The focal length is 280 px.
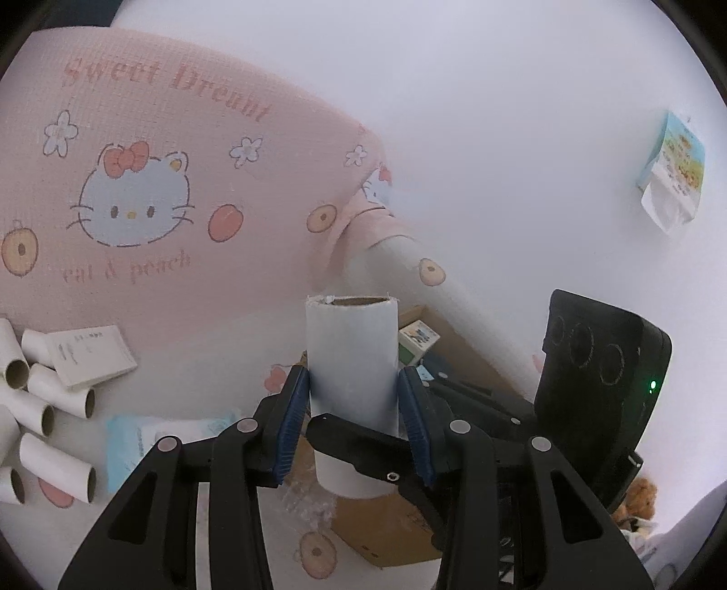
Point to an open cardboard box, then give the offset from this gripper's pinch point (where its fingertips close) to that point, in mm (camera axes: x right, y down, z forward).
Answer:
(455, 359), offset (158, 62, 310)

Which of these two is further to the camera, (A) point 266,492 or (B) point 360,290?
(B) point 360,290

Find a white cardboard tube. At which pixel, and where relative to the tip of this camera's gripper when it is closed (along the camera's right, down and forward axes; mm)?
(351, 363), offset (-3, -12, -29)

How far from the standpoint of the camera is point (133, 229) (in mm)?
286

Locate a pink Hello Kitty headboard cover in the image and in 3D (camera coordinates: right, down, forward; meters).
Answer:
[136, 195], at (-0.305, -0.144, 0.270)

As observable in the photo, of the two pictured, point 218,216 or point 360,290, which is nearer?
point 218,216

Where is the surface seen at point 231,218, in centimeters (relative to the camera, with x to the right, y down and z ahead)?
(-21.3, -13.8, 41.5)

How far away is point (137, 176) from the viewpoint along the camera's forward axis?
10.12 inches

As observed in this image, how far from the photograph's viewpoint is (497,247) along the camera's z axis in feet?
1.715

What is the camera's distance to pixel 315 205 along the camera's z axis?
52.5 cm

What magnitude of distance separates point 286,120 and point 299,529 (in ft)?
1.940

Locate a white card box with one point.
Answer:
(91, 356)

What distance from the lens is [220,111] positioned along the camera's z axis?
29.2 cm

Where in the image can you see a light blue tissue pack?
[136, 436]

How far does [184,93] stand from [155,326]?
0.341m

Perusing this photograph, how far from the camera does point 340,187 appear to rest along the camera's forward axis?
53.9cm

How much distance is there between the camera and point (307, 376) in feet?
0.367

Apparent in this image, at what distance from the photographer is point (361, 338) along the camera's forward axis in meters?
0.102

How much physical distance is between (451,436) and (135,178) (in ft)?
1.402

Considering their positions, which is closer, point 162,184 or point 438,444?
point 438,444

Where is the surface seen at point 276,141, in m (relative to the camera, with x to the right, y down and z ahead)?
(-0.139, -0.265, 0.393)

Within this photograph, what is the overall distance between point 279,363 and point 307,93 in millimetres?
465
